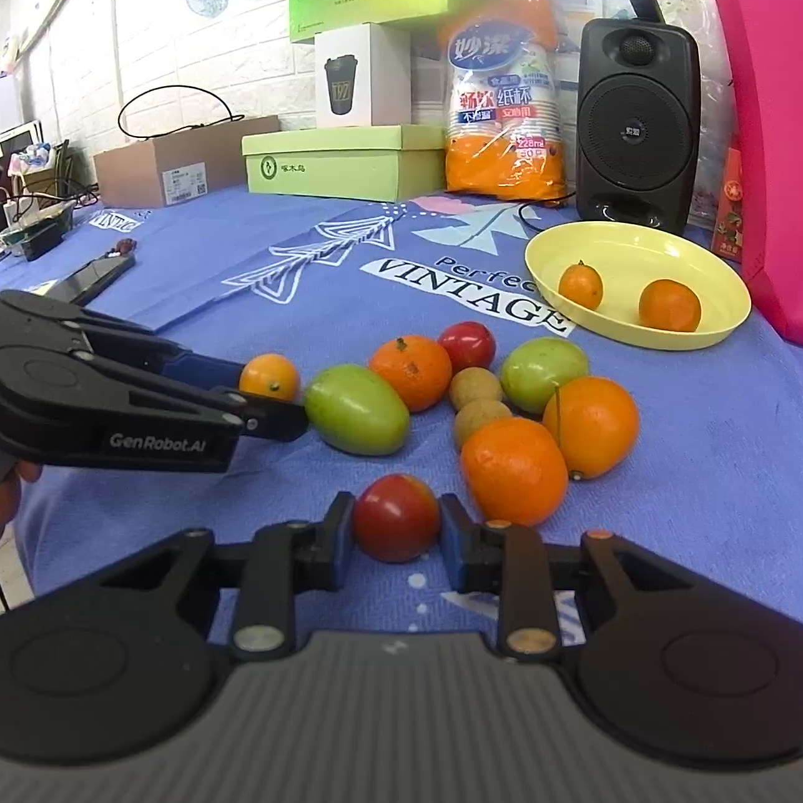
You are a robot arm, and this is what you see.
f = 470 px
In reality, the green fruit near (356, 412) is 1.8 inches wide.
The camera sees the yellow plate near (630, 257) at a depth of 14.1 inches.
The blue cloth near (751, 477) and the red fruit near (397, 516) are 6.8 inches apart.
